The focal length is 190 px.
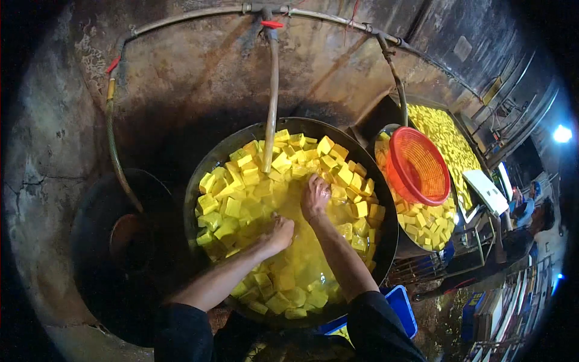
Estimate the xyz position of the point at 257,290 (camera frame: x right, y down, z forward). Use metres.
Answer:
(-0.078, 0.270, 0.409)

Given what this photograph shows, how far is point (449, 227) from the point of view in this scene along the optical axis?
0.55 metres

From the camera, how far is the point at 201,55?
592 millimetres

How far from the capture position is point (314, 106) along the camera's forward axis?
3.674 feet

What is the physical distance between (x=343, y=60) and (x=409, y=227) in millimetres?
880

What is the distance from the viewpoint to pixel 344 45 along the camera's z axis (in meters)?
0.73

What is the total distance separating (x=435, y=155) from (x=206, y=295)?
2.762 ft

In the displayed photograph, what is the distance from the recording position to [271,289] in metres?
0.41

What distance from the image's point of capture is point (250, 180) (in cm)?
53.6

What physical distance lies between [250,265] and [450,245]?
1.82 meters

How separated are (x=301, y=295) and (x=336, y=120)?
1.21 metres

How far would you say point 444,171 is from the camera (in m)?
0.53

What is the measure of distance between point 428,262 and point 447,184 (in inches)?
41.94

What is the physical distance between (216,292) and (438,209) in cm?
82.5

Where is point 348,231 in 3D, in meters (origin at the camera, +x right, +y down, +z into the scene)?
(0.173, 0.140, 0.509)

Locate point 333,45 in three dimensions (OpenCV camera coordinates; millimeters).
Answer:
(226, -687, 729)

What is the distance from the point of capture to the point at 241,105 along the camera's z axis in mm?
935

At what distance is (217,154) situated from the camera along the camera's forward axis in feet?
1.62
